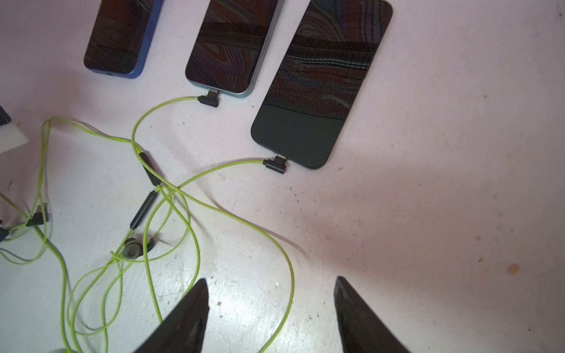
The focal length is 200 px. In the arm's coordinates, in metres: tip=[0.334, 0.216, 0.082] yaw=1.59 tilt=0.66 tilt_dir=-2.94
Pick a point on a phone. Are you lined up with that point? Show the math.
Phone: pixel (307, 104)
Spot straight below the gripper: (286, 258)
Offset right in the image ~ 0.020 m
Offset up in the image ~ 0.121 m
Image right, in the arm's axes = (cos(yaw), sin(yaw)) = (cos(1.59), sin(1.59)) = (-0.019, 1.000)
Image up, in the arm's axes = (-sin(yaw), cos(yaw)) = (-1.000, -0.019)
Move = offset right * image right + offset up * image up = 0.020 * (-0.019, 1.000) + 0.121 * (-1.000, -0.019) = (-0.121, 0.018) m
New position = tip + move = (0.334, 0.216) + (-0.121, 0.018) = (0.213, 0.234) m
Distance to move = sqrt((-0.121)**2 + 0.018**2) = 0.122 m
Lined up (within 0.02 m)? 0.122 >= 0.02, so no
